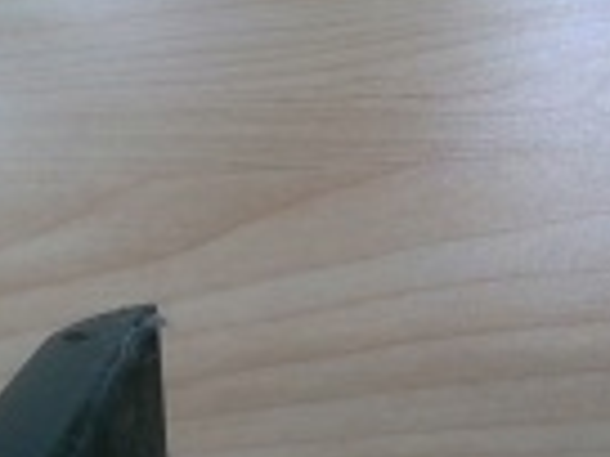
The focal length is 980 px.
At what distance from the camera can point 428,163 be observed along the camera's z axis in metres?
0.189

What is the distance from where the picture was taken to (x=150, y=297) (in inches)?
6.94

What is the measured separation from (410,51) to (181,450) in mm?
109

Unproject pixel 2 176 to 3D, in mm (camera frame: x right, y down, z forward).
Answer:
(-63, -10, 211)

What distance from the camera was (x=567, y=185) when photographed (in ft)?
0.582

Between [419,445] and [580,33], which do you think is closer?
[419,445]

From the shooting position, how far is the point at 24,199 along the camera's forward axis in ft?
0.671

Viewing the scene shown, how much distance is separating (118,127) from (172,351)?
2.73 inches

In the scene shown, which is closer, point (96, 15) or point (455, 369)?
point (455, 369)

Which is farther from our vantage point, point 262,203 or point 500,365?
point 262,203

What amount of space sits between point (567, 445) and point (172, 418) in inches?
2.43

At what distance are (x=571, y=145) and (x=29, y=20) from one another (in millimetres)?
148

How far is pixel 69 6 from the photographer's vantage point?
0.261 metres

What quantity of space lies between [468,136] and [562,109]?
0.77 inches

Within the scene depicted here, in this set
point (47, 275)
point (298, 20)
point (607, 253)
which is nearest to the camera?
point (607, 253)

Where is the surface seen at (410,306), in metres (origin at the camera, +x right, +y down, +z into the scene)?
(0.018, 0.013, 0.163)

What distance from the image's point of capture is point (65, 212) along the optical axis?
0.652ft

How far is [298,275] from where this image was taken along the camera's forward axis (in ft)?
0.568

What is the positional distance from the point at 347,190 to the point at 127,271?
0.044 m

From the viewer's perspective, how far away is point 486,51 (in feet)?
0.699

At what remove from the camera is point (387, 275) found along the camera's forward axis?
0.554 ft

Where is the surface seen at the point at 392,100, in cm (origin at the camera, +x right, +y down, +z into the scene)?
(1.8, -2.6, 20.6)

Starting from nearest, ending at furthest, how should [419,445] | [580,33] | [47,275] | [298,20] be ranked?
[419,445] → [47,275] → [580,33] → [298,20]
